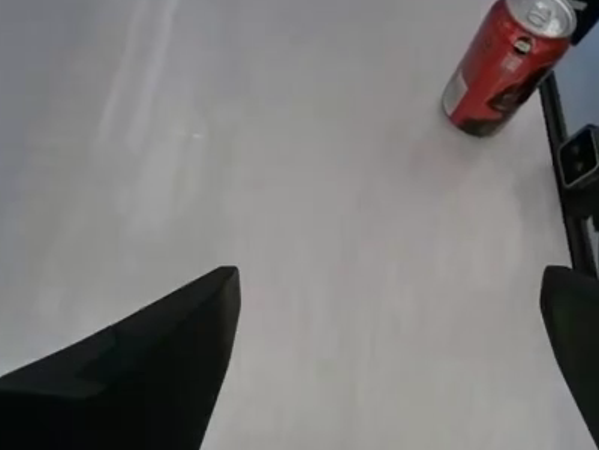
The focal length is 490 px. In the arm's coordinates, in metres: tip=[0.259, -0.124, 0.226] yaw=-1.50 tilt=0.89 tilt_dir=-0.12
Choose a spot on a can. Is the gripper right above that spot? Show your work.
Can: at (521, 39)
Spot straight below the gripper: (274, 409)
Offset right in the picture ≈ 0.146 m
Offset up in the picture ≈ 0.233 m
Picture right, in the arm's axes = (cos(yaw), sin(yaw)) = (cos(-1.50), sin(-1.50)) = (0.071, -0.997)
Picture up, in the arm's axes = (-sin(yaw), cos(yaw)) = (0.997, 0.071)
Move = offset right × picture right + offset up × picture up = 0.146 × (0.071, -0.997) + 0.233 × (0.997, 0.071) = (0.243, -0.129) m
New position = tip + move = (0.259, -0.124) + (0.243, -0.129) = (0.502, -0.253) m
Length of the move = √(0.243² + (-0.129)²) = 0.275 m
Lined up (within 0.02 m)? 0.275 ≥ 0.02, so no
